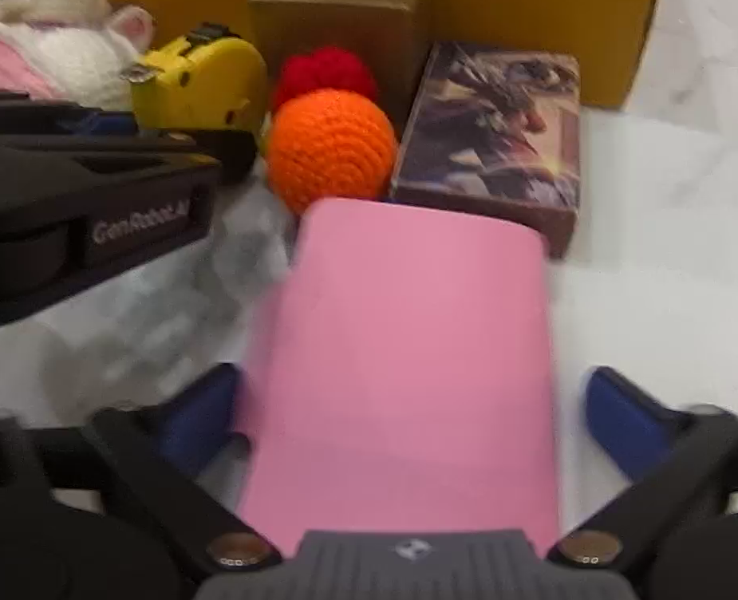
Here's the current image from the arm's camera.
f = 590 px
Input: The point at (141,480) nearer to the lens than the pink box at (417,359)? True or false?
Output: true
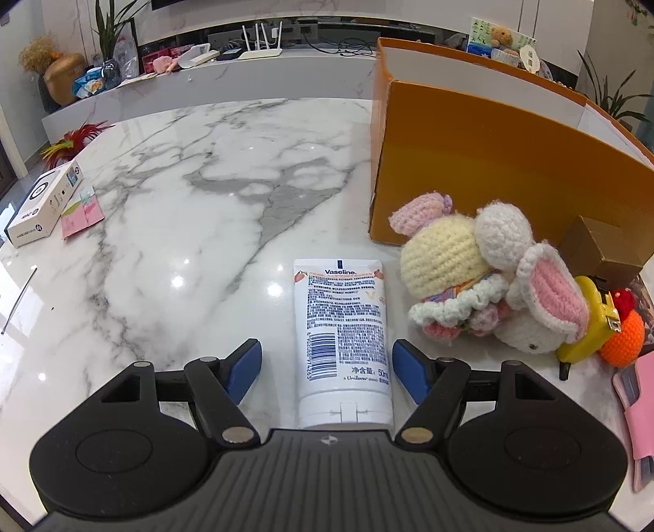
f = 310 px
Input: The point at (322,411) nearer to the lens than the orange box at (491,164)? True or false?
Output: true
